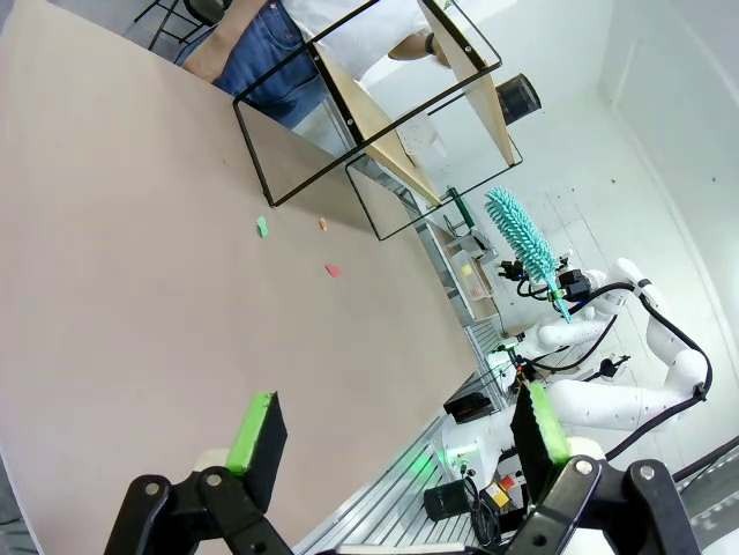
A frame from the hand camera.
(1) Give the depth of the point at column 122, row 356 relative to the camera. In mm, please. No need to be exact. Return JSON.
Solution: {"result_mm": 261}
(2) Give the depth of the point at column 694, row 452 relative to the camera. In mm, please. No need to be exact. Return JSON.
Solution: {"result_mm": 2833}
(3) Give the depth of the point at column 97, row 363 relative to the camera. In mm, please. No need to be exact. Return JSON.
Solution: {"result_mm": 239}
(4) Give the depth of the point at column 461, row 134 relative to the camera. In mm, please. No need to be exact. Return JSON.
Solution: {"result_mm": 3198}
(5) Give the depth of the point at column 168, row 224 relative to the camera. In mm, please. No need to be exact. Return JSON.
Solution: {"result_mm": 366}
(6) Give the depth of the point at column 90, row 185 relative to the camera. In mm, please. No need to be exact. Return JSON.
Solution: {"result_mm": 294}
(7) Let me know the depth of the point at column 146, row 180. In mm, please. No need to be exact. Return JSON.
Solution: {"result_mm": 360}
